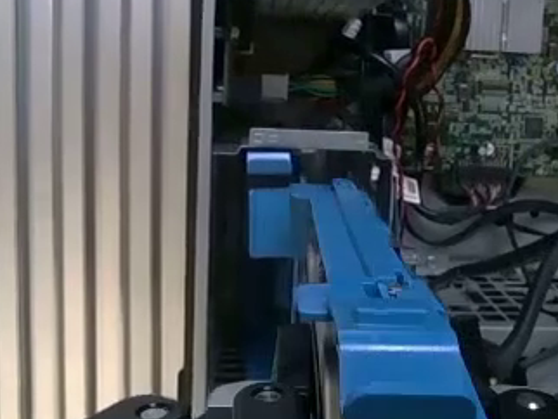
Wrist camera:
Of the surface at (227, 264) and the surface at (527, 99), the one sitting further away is the surface at (527, 99).
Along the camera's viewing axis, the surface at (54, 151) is 16.5 in out.
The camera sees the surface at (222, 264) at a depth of 10.3 in.
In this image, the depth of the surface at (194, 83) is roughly 9.5 in.
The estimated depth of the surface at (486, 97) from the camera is 15.4 in.
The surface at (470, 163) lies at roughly 15.6 in from the camera.
